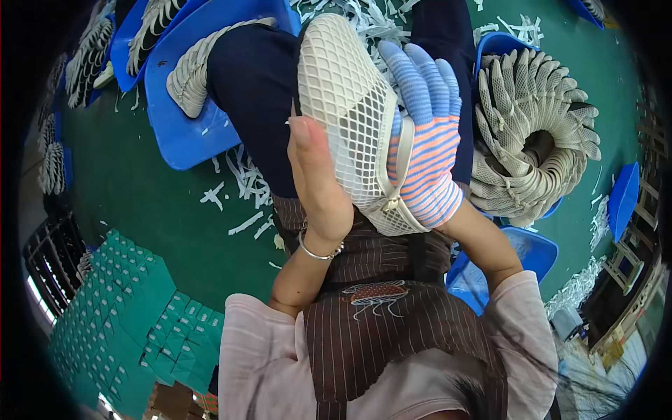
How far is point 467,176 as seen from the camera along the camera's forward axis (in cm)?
40.6

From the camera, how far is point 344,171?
0.430ft

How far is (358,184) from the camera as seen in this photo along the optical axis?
0.470 feet

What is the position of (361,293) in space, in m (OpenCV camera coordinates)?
(0.016, 0.099, 0.263)

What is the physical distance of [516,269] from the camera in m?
0.249

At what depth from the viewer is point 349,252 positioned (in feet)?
1.106

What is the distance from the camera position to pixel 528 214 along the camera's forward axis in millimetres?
467

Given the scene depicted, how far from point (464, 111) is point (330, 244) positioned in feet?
1.347

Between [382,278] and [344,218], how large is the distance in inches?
7.59

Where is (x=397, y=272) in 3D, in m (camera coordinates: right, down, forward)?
(0.075, 0.086, 0.311)

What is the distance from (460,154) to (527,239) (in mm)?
842

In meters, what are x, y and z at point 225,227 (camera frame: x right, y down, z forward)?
(-0.552, 0.050, 0.855)

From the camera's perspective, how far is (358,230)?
33.5 centimetres

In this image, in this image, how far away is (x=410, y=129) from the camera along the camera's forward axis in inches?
5.37

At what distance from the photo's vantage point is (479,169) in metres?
0.450
